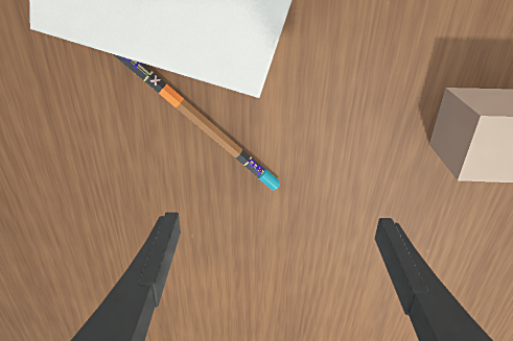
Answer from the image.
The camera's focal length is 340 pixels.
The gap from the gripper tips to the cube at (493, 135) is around 11.2 cm.
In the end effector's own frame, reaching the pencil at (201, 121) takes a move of 4.2 cm left, 0.8 cm up and 7.8 cm forward.
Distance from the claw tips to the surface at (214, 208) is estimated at 11.4 cm.
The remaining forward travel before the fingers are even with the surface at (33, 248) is 9.4 cm.
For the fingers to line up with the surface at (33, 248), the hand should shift 18.7 cm left.
